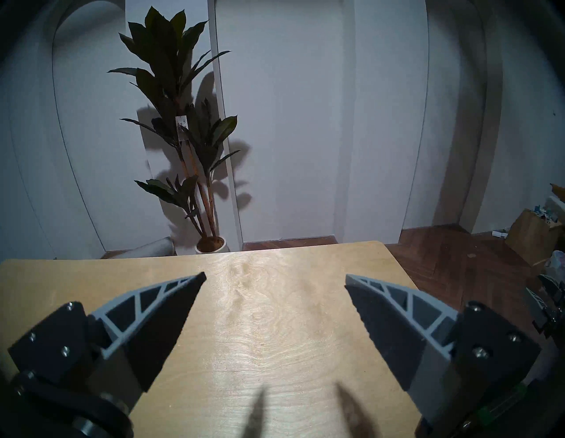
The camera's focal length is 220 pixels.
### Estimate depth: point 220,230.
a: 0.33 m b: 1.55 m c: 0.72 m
b: 1.55 m

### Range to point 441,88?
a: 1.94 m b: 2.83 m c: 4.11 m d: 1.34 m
d: 1.34 m

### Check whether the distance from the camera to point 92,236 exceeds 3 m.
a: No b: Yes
a: No

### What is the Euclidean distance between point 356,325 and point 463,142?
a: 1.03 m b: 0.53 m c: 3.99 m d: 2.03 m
d: 2.03 m

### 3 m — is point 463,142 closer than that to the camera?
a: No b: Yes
b: Yes

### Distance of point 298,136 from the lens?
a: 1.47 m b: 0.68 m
a: 1.47 m

